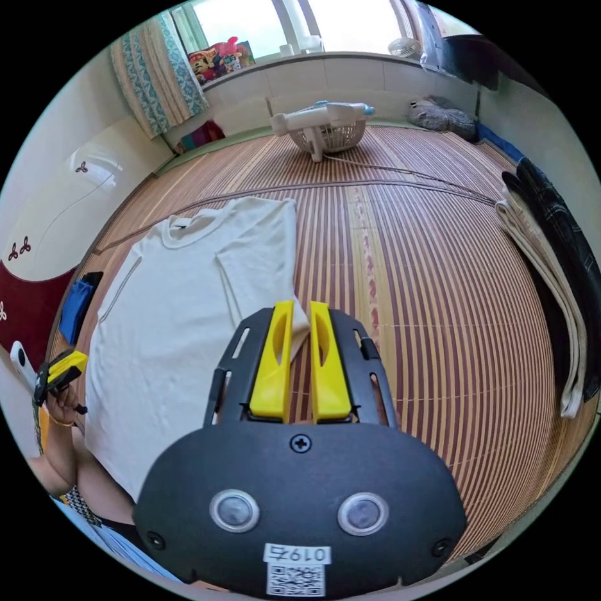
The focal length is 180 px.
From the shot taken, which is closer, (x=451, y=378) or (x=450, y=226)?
(x=451, y=378)

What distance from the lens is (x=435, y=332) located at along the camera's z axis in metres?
0.238

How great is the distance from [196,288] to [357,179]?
56.8cm

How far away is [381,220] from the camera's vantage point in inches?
14.59

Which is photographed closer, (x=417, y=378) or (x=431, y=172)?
(x=417, y=378)

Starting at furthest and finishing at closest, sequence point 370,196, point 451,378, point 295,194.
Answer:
point 295,194, point 370,196, point 451,378

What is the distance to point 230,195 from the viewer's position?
0.562 meters

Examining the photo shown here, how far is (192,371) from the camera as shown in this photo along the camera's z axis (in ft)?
0.958

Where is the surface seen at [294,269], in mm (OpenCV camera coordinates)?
(-11, -62, 351)

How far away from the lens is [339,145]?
616 millimetres

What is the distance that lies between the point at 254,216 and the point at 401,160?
25.42 inches

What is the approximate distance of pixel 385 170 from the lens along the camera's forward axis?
49.5 centimetres

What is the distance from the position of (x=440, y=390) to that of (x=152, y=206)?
1500mm

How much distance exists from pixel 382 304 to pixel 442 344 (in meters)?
0.121

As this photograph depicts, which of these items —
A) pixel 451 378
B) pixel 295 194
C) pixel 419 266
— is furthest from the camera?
pixel 295 194

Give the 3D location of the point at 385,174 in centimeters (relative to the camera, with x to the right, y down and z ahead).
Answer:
(28.5, -42.2, 47.8)

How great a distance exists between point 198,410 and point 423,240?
1.830 feet

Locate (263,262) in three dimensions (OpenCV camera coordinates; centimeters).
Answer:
(-7.5, -7.8, 35.7)

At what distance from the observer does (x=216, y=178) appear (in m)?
0.714

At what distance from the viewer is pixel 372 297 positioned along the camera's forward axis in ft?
0.954

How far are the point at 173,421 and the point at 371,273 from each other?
48.3cm

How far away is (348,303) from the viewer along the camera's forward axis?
0.295 m

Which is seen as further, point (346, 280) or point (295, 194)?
point (295, 194)
